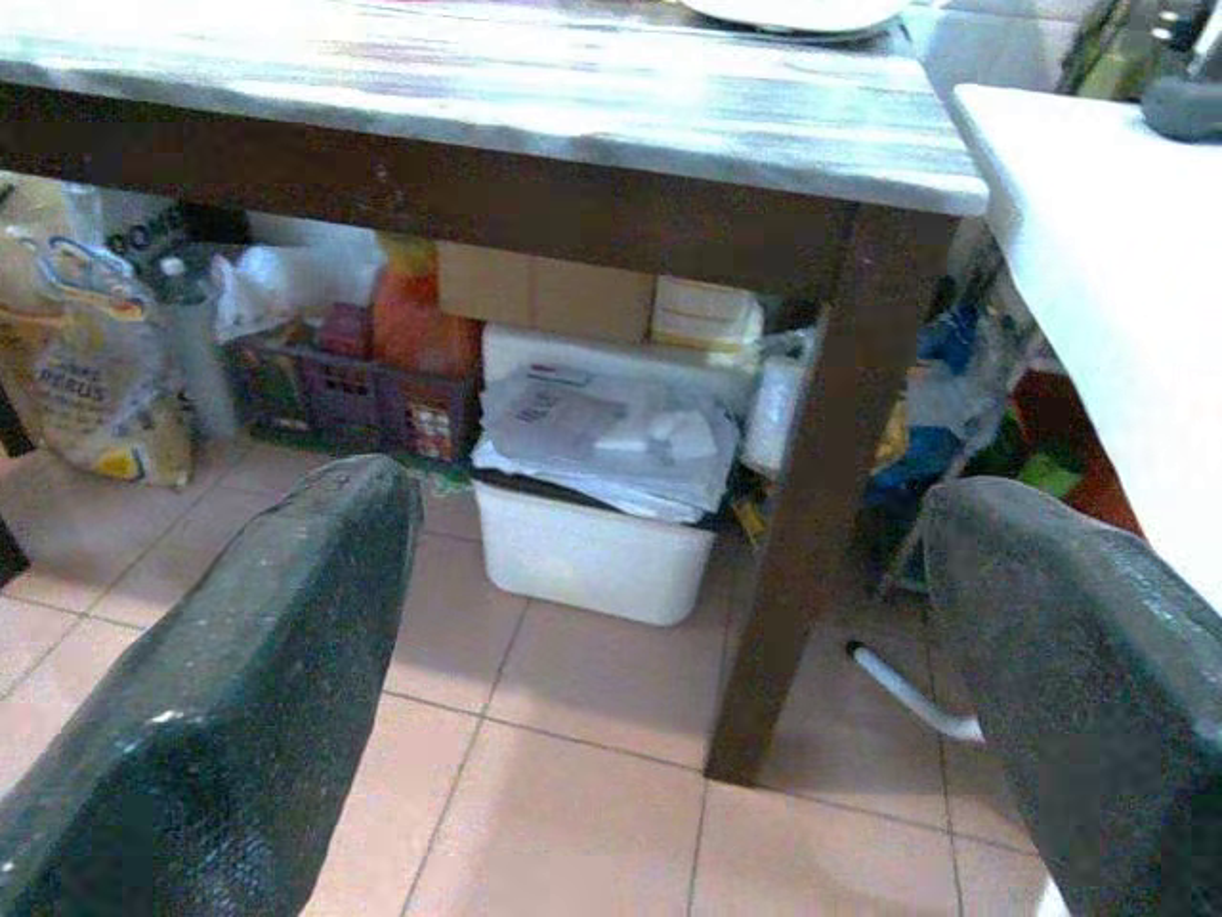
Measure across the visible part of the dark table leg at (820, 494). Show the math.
Actual span ≈ 5.9 cm
Edge pixels: (783, 484), (858, 506)
Apparent span = sqrt((858 - 783)^2 + (506 - 484)^2) = 78 px
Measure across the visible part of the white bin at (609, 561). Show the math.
Actual span ≈ 28.2 cm
Edge pixels: (483, 535), (699, 581)
Apparent span = sqrt((699 - 483)^2 + (581 - 535)^2) = 221 px
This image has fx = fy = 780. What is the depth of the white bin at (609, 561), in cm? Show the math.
Depth = focal length * actual span / apparent span = 780 * 28.2 / 221 = 99.5 cm
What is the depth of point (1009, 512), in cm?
8.4
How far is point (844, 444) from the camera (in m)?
0.566
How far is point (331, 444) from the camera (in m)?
1.273
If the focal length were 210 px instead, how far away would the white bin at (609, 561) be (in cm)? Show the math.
Depth = focal length * actual span / apparent span = 210 * 28.2 / 221 = 26.8 cm
